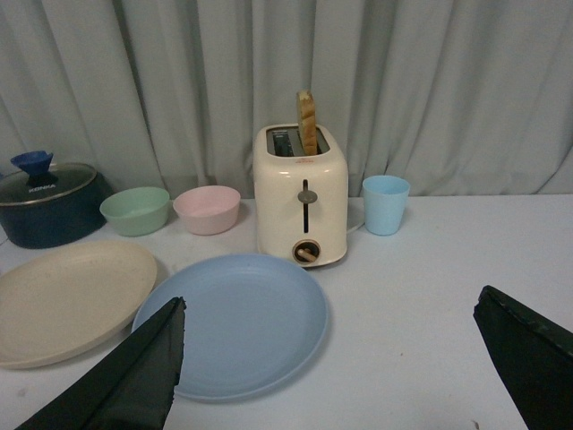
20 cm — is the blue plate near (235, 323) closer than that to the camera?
no

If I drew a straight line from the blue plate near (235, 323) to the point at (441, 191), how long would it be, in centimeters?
50.3 cm

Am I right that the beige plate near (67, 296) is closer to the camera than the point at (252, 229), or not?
yes

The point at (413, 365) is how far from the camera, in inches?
15.3 in

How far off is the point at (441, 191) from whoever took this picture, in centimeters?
71.7 cm

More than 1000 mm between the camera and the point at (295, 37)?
no

